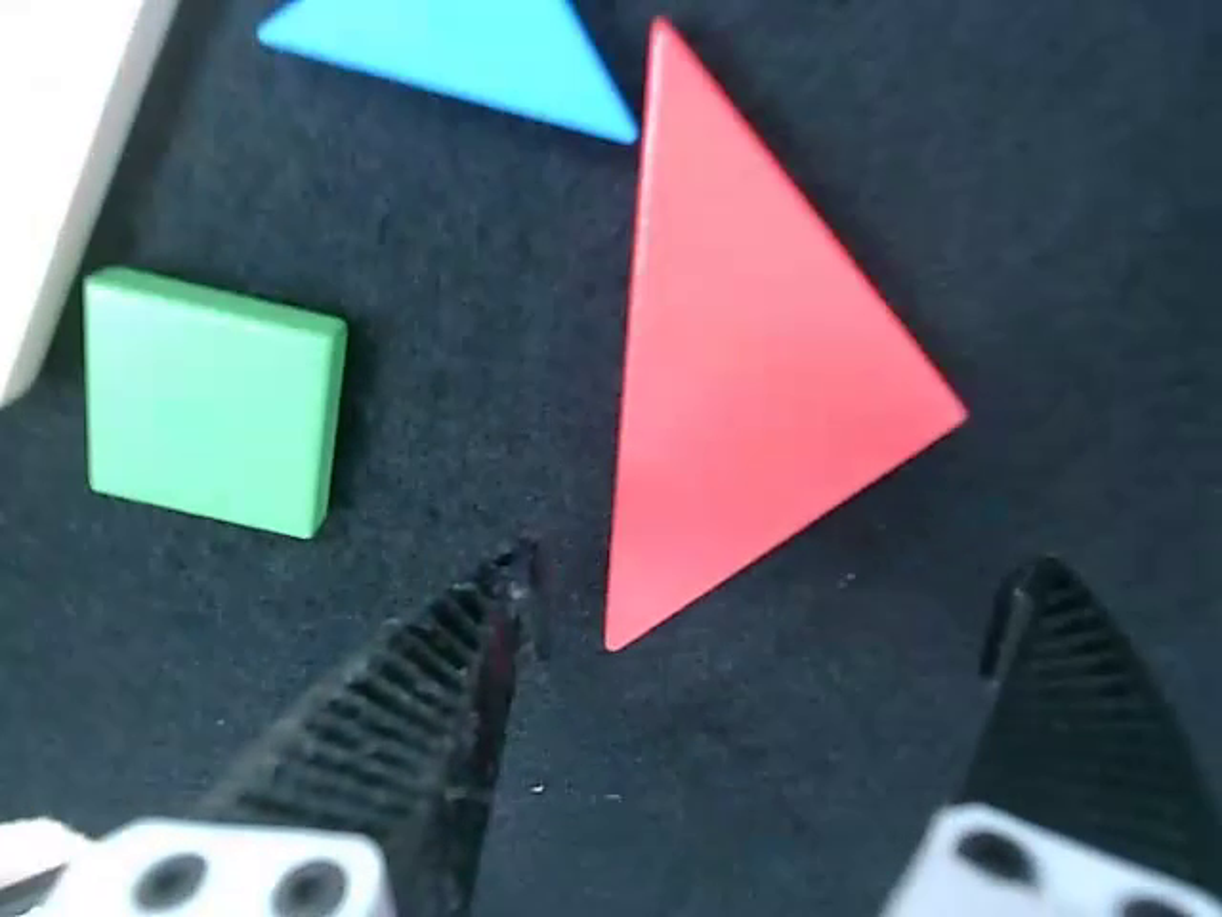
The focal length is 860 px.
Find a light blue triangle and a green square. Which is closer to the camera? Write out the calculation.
Light blue triangle: at (459, 48), depth ≈ 10.7 cm
Green square: at (210, 392), depth ≈ 13.0 cm
Depths: 10.7 < 13.0
Closer: light blue triangle
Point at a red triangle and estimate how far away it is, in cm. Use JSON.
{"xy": [755, 363], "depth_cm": 12.6}
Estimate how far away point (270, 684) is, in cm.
16.6
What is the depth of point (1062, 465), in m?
0.138
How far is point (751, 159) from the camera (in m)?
0.113
